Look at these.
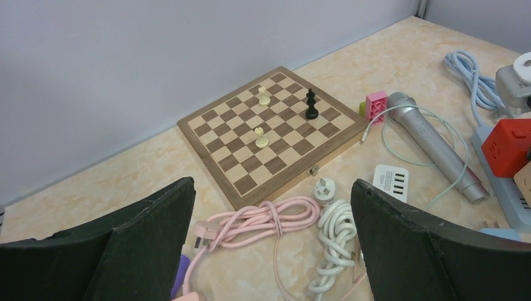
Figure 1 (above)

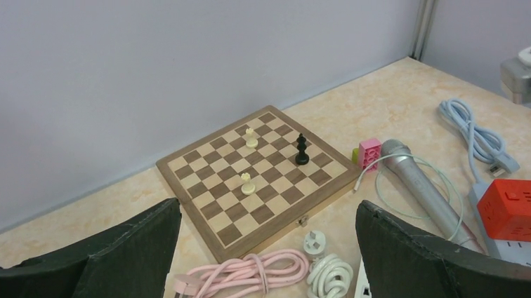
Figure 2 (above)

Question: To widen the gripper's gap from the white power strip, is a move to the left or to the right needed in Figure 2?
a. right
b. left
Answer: b

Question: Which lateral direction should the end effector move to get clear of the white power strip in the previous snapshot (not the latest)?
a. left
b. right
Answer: a

